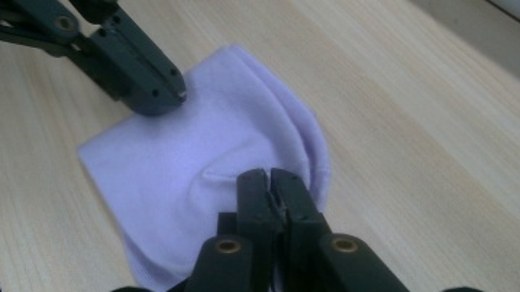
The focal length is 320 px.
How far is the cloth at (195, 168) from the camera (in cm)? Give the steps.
Actual span: about 8.1 cm
Endpoints: (112, 212), (307, 109)
Span in the image = sqrt((307 - 112)^2 + (212 - 109)^2) = 221 px
Depth = focal length * actual span / span in the image = 320 * 8.1 / 221 = 11.7 cm
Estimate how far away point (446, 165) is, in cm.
13.6
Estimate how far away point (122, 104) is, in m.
0.158
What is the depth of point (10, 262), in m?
0.134
